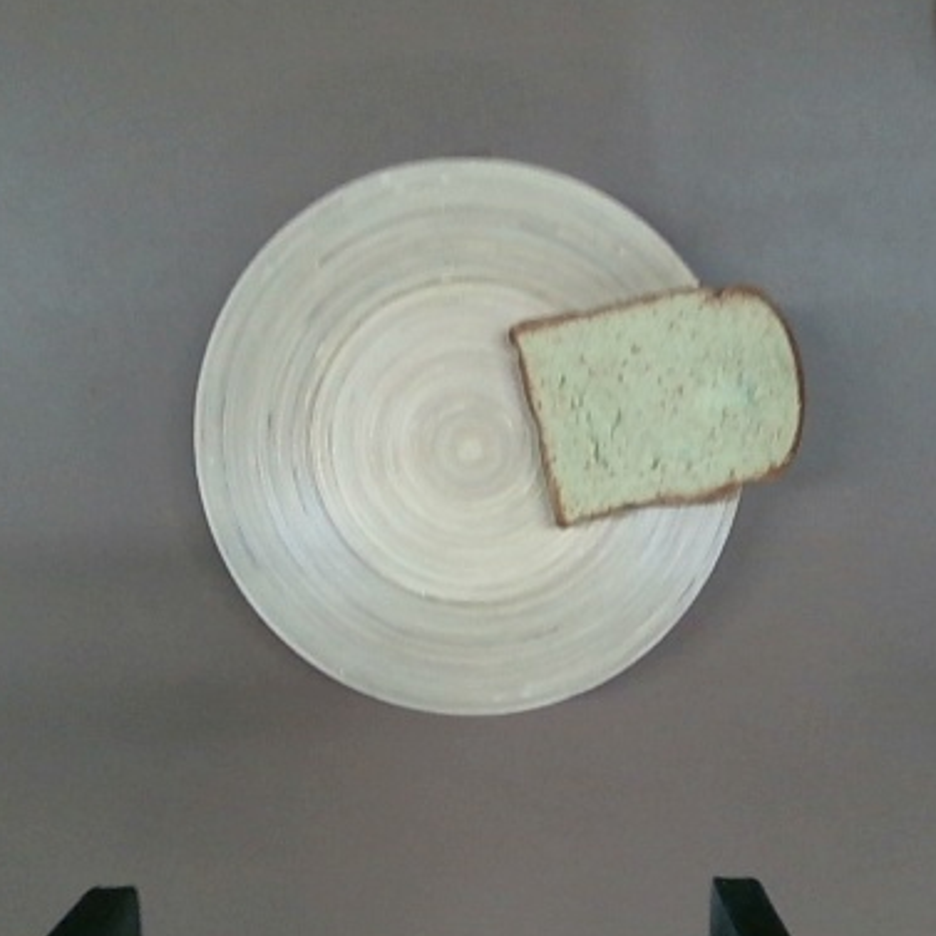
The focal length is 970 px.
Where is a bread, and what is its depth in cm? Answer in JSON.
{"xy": [664, 396], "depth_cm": 50.2}
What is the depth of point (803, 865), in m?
0.597
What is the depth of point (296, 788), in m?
0.601
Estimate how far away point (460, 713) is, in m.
0.550
